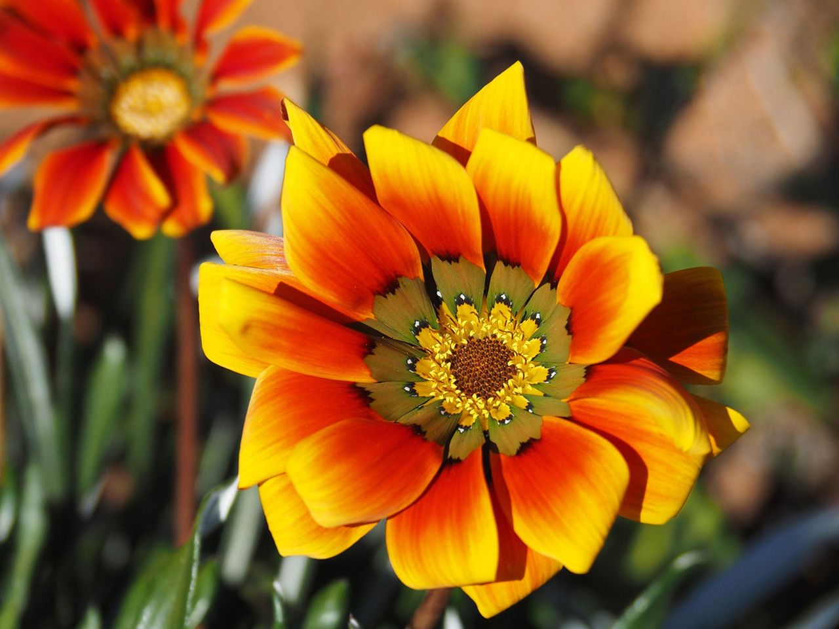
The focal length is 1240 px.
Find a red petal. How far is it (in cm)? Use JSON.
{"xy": [362, 470], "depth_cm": 17.5}
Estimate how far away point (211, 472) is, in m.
0.294
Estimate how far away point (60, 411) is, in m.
0.262
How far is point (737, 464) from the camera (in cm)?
37.2
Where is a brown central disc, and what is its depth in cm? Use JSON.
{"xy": [482, 367], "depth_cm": 20.8}
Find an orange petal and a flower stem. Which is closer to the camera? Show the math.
Orange petal: pixel (341, 237), depth ≈ 18.3 cm
Flower stem: pixel (185, 397), depth ≈ 25.2 cm
Comparison: 18.3 < 25.2
Answer: orange petal
